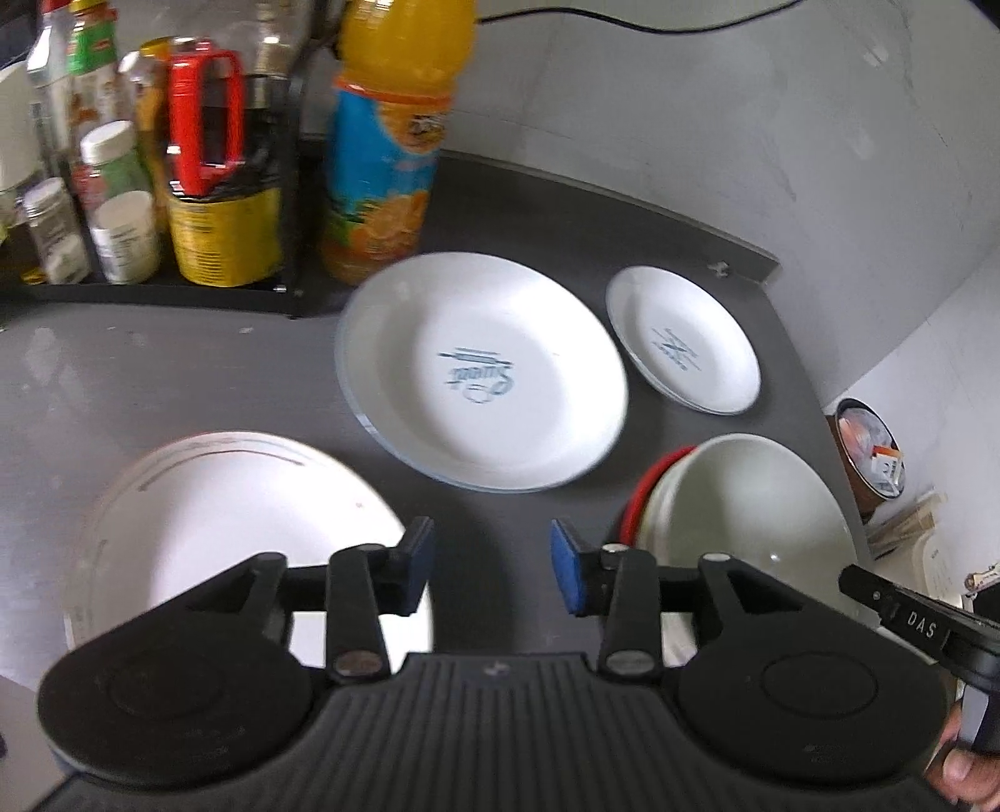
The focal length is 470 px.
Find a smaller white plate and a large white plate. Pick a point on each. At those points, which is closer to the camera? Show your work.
Smaller white plate: pixel (682, 339), depth ~ 45.4 cm
Large white plate: pixel (470, 362), depth ~ 35.6 cm
Compare the depths: 35.6 < 45.4
Answer: large white plate
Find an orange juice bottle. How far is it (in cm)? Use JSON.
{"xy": [404, 52], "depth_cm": 20.6}
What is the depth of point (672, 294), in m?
0.467
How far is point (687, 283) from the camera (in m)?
0.466
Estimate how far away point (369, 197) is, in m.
0.292
